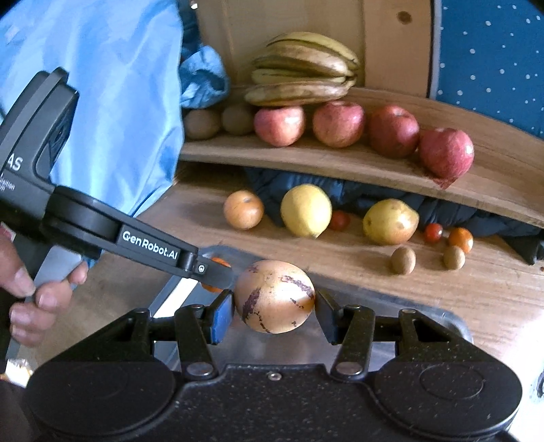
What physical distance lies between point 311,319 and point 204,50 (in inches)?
15.00

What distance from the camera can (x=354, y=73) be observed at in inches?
11.27

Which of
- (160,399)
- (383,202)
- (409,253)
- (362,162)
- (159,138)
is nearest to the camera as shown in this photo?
(160,399)

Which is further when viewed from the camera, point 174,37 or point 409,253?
point 174,37

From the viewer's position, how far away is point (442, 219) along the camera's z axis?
0.261m

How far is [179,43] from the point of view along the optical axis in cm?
29.4

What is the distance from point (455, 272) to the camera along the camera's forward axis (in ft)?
0.763

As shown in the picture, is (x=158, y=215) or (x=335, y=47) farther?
(x=158, y=215)

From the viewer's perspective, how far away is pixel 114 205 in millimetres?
304

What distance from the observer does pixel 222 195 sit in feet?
1.214

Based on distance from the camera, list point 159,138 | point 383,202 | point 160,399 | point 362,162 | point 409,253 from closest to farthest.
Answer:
point 160,399, point 409,253, point 383,202, point 362,162, point 159,138

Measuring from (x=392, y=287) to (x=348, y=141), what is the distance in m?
0.177

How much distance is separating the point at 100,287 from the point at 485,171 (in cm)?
53.2

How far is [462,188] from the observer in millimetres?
232

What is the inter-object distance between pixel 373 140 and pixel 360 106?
0.193 ft

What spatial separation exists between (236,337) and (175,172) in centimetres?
29.7

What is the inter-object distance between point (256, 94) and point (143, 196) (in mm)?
218

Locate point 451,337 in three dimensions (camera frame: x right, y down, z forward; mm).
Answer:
(57, 33, 63)

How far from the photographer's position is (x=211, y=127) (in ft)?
1.148

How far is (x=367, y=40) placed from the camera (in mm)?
244

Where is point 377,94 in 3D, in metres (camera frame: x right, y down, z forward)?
(0.136, -0.186, 0.281)

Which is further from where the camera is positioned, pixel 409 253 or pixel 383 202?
pixel 383 202

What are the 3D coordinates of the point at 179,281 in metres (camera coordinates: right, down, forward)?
(-0.100, 0.049, 0.249)
